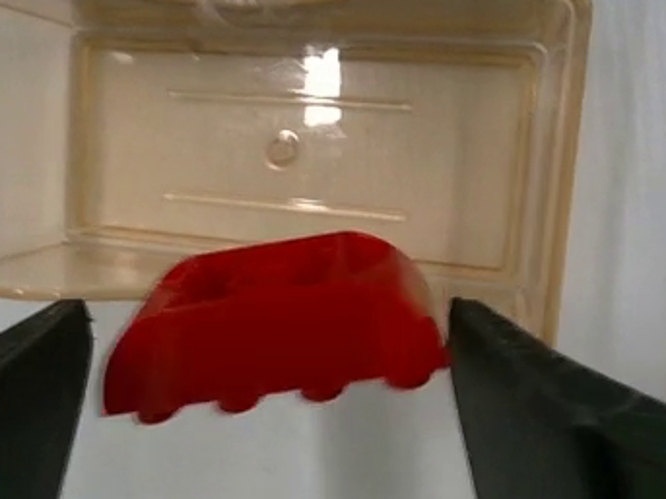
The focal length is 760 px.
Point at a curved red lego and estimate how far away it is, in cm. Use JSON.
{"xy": [311, 315], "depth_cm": 13.2}
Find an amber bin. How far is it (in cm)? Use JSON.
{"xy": [113, 127], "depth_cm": 24.8}
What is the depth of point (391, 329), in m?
0.13
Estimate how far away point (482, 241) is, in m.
0.22
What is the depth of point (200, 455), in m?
0.25
